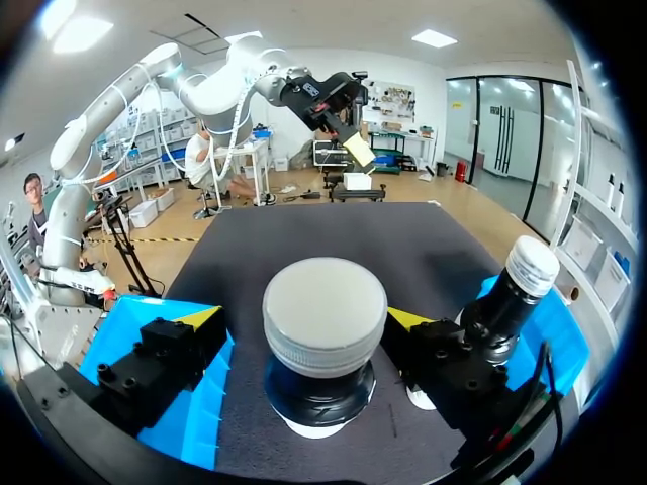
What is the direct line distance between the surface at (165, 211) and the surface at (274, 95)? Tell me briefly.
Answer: Roughly 2.95 m in a straight line.
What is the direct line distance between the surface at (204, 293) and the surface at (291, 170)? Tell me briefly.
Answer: Roughly 3.63 m in a straight line.
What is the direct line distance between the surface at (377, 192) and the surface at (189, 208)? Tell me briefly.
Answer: Roughly 2.38 m in a straight line.
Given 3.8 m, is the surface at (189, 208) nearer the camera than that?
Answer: yes
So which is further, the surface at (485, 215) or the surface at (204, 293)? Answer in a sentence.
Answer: The surface at (485, 215) is more distant.
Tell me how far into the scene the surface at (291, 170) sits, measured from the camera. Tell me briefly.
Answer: 3.71 m from the camera.
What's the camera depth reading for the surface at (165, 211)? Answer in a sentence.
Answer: It's roughly 2.48 m from the lens.
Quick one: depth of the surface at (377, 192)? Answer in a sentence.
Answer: I'd estimate 2.33 m.
